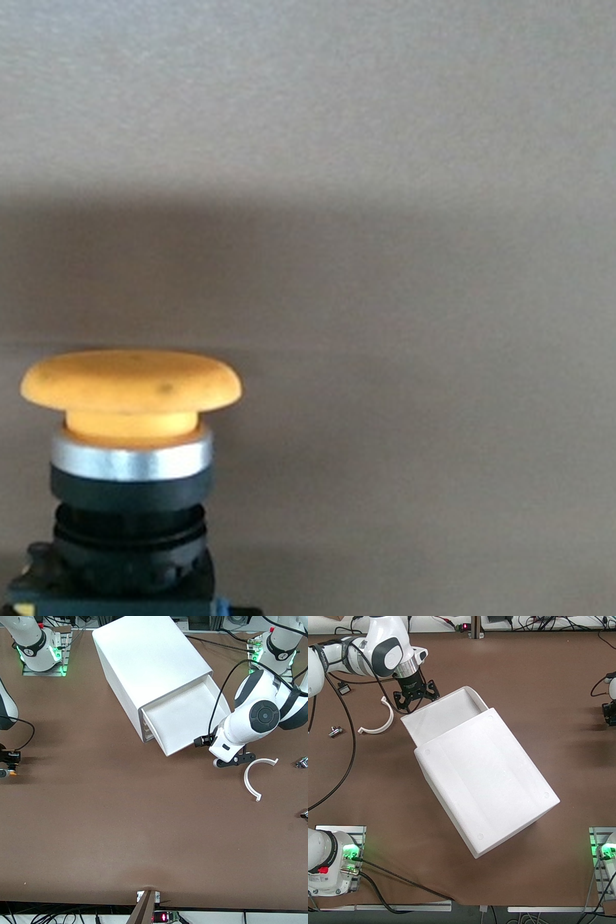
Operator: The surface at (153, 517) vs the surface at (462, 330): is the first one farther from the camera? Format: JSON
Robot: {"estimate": false}
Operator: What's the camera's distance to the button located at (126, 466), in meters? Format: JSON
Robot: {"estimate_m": 0.131}
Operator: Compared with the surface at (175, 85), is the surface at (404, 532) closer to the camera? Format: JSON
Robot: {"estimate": false}
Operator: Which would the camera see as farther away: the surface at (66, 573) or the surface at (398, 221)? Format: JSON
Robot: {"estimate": "surface at (398, 221)"}
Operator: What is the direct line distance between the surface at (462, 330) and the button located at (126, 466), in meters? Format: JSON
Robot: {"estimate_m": 0.083}
